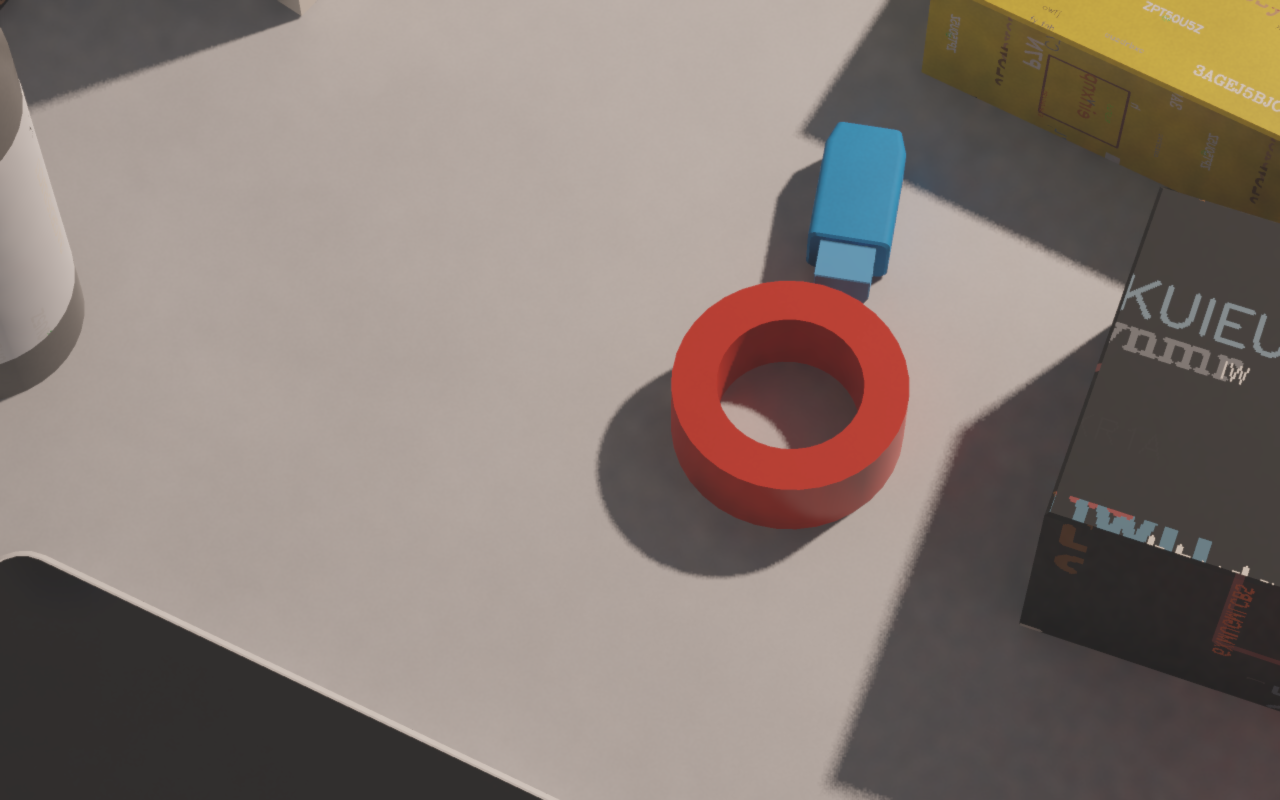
Query: At what distance from the camera does point (401, 327) appear in cm? Number only.
Result: 74.1
Query: am i right that point (1244, 442) is further from camera than point (500, 70)
Result: no
Query: I'd like to know the distance between point (500, 70) and point (1244, 442). (in cm) Number only.
Result: 20.8
Query: Estimate the distance that separates point (866, 318) and the plug at (856, 207). (in cm) Number only.
Result: 3.2
